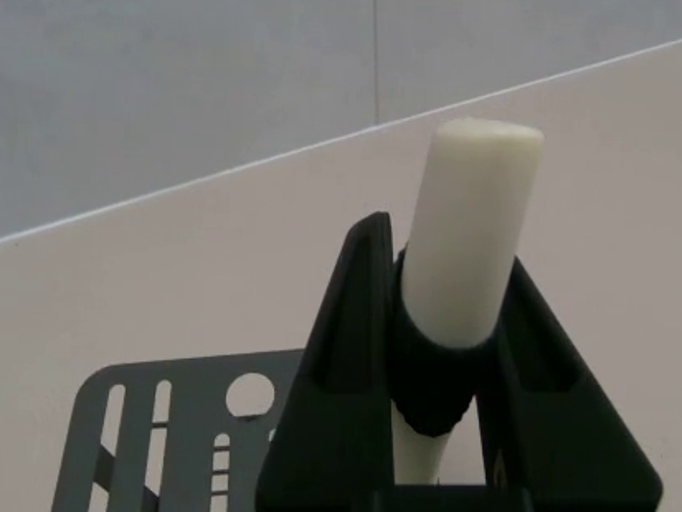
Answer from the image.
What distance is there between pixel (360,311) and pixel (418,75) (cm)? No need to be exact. Approx. 61 cm.
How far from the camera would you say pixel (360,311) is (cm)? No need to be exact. Approx. 9 cm.
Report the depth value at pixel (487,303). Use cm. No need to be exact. Approx. 7 cm.
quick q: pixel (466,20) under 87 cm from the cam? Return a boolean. True
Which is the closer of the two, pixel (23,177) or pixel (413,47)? Pixel (23,177).
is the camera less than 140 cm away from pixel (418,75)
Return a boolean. True
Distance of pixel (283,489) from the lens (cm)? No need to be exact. Approx. 6 cm.
